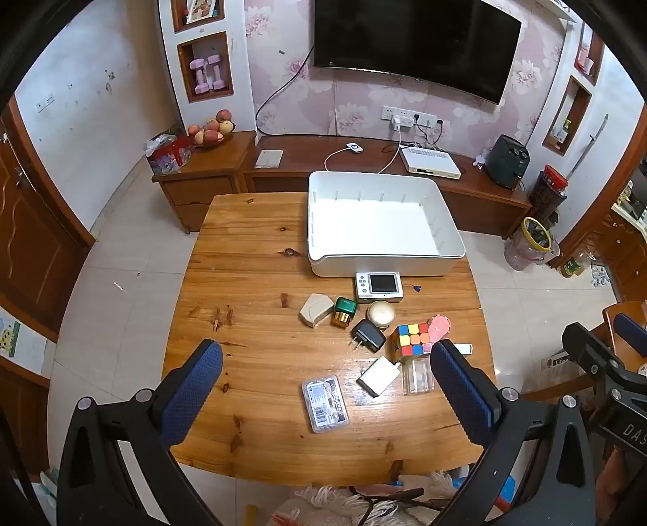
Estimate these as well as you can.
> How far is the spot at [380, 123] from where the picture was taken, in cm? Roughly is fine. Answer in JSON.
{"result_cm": 118}
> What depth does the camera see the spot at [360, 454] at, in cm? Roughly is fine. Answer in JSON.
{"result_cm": 31}
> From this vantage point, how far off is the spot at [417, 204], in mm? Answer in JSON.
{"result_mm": 587}
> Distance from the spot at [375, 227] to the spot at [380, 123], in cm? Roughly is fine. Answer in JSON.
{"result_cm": 99}
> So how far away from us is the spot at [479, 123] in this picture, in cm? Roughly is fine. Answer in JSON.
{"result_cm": 109}
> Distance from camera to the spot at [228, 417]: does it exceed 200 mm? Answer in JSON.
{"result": true}
